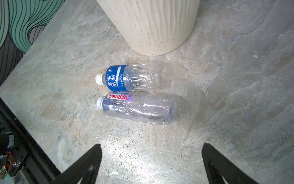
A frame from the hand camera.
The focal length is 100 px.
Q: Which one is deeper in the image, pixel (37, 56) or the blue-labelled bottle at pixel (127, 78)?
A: I think pixel (37, 56).
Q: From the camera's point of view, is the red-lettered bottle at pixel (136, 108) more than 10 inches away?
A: No
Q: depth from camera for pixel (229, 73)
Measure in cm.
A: Roughly 24 centimetres.
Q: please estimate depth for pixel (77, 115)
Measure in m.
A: Looks like 0.31 metres.
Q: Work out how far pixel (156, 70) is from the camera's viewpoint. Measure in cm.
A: 28 centimetres or so.
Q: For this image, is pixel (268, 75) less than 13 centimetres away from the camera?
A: No
